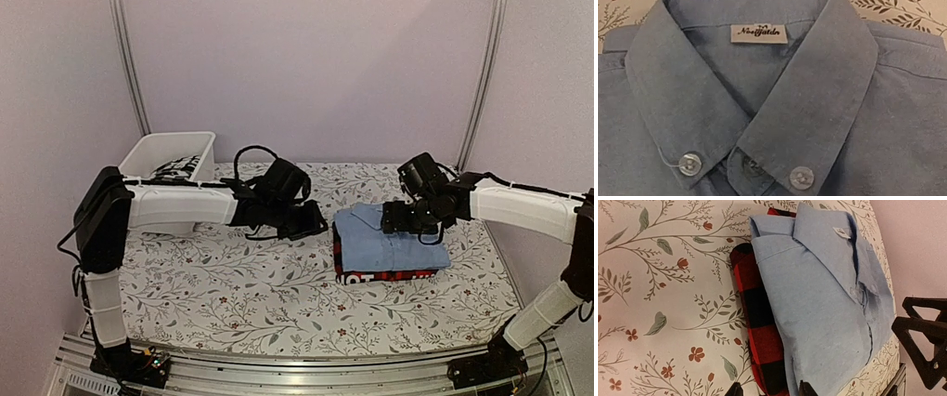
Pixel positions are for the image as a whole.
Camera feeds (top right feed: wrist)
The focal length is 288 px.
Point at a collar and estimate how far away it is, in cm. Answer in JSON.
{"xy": [751, 82], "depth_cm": 15.6}
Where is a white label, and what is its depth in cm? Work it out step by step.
Position in the image: (761, 33)
Endpoints: (731, 34), (786, 34)
Apparent span = 786 - 731 = 55 px
Physical span: about 3.3 cm
Distance = focal length * physical span / apparent span = 288 * 3.3 / 55 = 17.3 cm
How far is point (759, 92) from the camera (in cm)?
15.5
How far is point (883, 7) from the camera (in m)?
0.225
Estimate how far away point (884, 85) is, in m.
0.166
